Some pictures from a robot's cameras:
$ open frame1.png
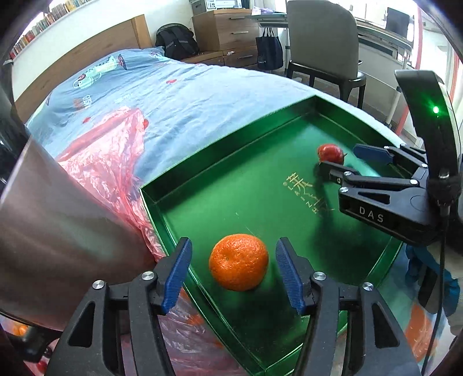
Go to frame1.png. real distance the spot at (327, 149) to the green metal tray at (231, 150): 12.1 centimetres
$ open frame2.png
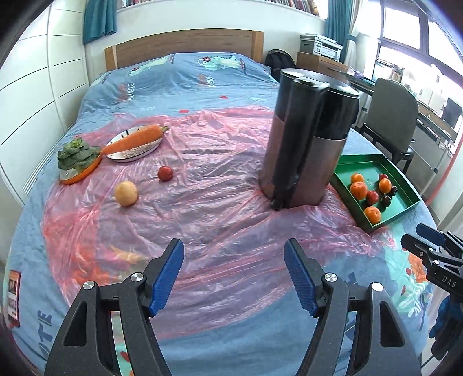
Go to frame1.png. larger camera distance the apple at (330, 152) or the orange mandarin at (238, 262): the apple
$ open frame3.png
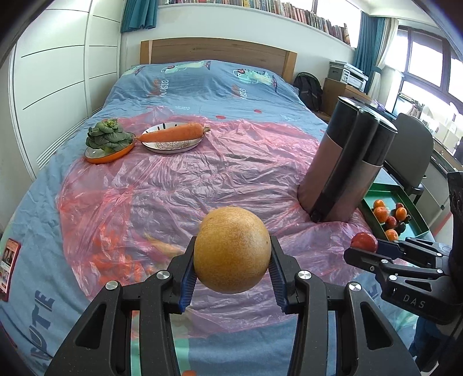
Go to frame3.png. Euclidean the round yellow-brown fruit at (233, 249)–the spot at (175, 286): 3.2 centimetres
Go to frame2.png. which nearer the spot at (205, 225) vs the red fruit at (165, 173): the spot at (205, 225)
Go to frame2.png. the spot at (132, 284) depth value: 6.7 centimetres
